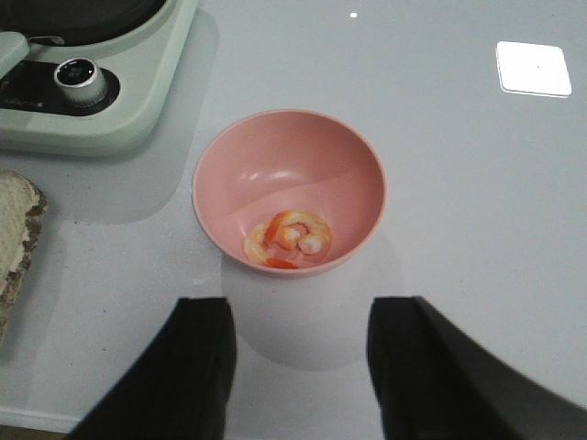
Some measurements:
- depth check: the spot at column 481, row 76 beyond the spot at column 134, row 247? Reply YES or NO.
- YES
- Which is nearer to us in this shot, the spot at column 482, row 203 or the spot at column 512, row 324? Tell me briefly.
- the spot at column 512, row 324
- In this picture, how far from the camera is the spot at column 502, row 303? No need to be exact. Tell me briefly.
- Its depth is about 0.33 m.
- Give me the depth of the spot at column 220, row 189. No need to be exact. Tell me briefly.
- The depth is 0.33 m.
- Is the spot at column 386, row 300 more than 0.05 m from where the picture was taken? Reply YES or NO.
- YES
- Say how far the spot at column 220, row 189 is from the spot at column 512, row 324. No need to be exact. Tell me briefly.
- approx 0.23 m
